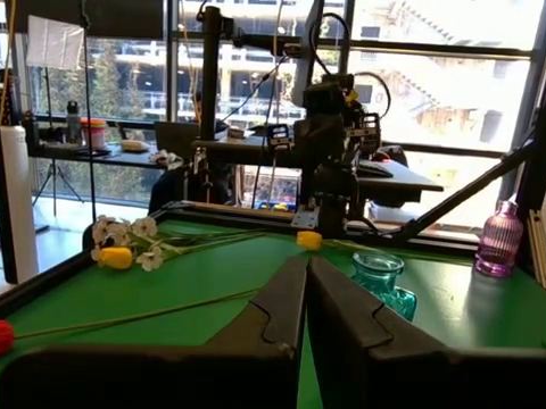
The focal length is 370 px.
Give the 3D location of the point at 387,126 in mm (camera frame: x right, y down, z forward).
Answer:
(1011, -689, 3268)

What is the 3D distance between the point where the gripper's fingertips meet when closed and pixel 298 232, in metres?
0.666

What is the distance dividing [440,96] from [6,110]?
3127 mm

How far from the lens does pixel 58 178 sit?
348.8 cm

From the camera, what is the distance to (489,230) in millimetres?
651

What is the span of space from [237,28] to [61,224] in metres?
2.721

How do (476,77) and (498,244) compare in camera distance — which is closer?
(498,244)

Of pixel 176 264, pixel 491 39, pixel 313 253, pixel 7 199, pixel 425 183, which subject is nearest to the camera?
pixel 176 264

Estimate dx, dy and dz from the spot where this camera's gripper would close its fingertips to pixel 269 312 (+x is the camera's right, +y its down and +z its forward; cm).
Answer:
(-1.0, 0.0, -4.1)

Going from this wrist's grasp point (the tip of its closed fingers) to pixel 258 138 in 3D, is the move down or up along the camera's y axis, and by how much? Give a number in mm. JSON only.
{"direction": "up", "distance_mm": 247}

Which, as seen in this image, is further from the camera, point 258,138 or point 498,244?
point 258,138

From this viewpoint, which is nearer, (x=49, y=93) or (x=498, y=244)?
(x=498, y=244)

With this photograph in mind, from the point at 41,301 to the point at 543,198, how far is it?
823 millimetres

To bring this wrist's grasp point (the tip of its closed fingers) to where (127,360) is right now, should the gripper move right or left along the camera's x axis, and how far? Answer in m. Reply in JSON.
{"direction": "left", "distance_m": 0.023}

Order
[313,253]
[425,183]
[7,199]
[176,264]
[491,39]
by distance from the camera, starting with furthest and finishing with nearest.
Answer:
[491,39] → [7,199] → [425,183] → [313,253] → [176,264]

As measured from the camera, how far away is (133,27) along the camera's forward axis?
3.287 meters

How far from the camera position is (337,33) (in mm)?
3205

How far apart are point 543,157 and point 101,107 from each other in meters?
3.635

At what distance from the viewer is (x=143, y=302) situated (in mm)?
468

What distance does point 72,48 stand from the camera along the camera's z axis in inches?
121.04

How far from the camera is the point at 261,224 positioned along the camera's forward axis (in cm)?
79.2

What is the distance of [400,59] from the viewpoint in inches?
123.03

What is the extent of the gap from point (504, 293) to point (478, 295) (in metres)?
0.054

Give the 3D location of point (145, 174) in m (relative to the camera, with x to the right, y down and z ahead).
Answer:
(-1.200, -0.281, 3.444)

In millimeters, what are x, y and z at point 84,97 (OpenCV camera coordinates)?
(-1713, -976, 3330)

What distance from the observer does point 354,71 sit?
321.8 cm

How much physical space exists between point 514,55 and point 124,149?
121.83 inches
